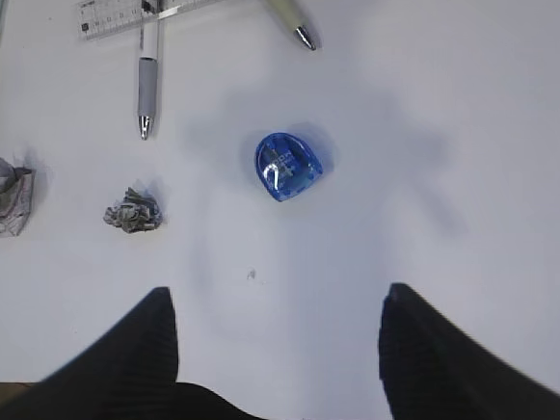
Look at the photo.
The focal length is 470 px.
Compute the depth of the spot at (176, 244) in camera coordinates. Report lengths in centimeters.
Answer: Close to 33.4 centimeters.
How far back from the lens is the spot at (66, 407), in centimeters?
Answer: About 7.0 centimeters.
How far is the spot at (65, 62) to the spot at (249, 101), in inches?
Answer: Around 5.9 inches.
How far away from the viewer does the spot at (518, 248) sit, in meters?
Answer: 0.275 meters or so.
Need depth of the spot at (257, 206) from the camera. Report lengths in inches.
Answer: Around 12.5 inches.
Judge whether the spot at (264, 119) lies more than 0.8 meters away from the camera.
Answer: No.
